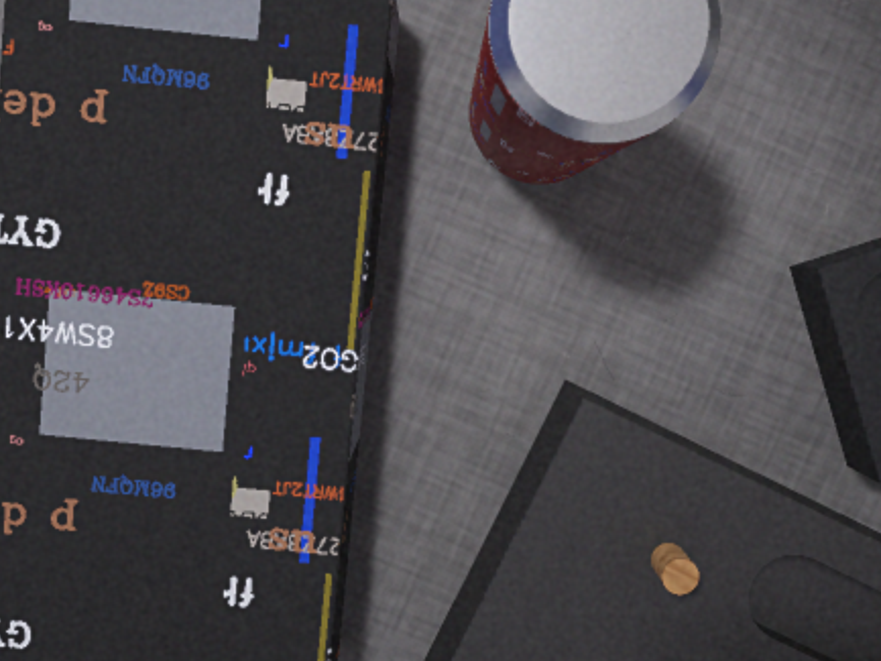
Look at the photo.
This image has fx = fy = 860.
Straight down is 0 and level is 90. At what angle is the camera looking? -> 5°
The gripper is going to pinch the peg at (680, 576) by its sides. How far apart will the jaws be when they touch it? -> 1.2 centimetres
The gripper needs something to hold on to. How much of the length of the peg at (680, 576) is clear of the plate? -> 1.5 centimetres
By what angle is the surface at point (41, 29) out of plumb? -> 90°
